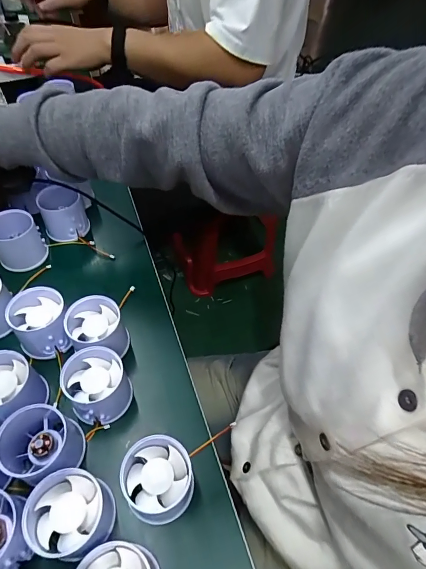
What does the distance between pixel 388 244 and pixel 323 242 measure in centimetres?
5.0

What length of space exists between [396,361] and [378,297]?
4.0cm

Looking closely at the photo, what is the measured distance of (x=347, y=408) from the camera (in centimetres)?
24.8

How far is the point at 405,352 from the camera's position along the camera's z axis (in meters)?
0.21

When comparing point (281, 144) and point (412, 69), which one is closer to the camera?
point (412, 69)

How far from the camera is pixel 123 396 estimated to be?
338mm

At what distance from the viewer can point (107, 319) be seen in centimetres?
35.3

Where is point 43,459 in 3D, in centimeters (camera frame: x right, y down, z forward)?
(-13.5, 14.0, 28.6)

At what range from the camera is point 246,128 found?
0.881 ft

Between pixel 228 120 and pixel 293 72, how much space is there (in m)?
0.68

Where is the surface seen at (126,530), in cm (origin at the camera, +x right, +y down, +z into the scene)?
(-7.0, 19.8, 28.9)

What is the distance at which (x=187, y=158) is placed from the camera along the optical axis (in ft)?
0.96

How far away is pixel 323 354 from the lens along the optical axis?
26.3 centimetres

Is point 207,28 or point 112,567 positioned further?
point 207,28

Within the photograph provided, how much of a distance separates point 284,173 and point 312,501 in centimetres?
33.2

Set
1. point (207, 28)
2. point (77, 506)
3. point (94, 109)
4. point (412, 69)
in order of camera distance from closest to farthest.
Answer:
point (412, 69) → point (77, 506) → point (94, 109) → point (207, 28)

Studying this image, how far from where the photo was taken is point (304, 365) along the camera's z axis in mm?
282

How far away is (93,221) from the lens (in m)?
0.52

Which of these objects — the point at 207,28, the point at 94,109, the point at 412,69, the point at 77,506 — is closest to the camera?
the point at 412,69

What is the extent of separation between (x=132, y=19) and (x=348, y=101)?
933 millimetres

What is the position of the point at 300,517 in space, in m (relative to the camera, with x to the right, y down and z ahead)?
(0.093, 0.248, 0.382)

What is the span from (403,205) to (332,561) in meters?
0.36

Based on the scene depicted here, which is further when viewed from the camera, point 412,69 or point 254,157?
point 254,157
